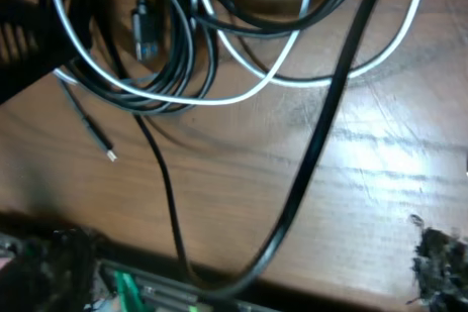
Prompt: how much to nudge the hand left or right for the plug at <144, 16>
Response: left: 5.8 centimetres

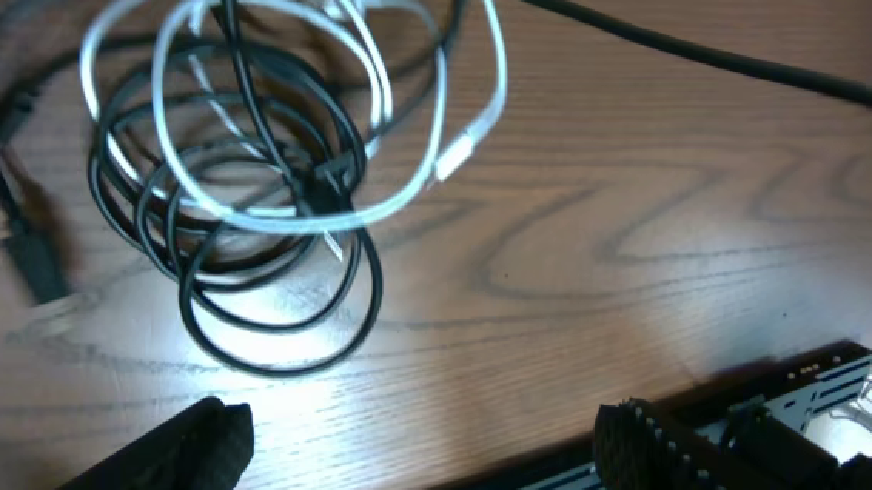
Prompt: how much to nudge the hand left or right for the black plug at <30, 248>
Response: left: 15.7 centimetres

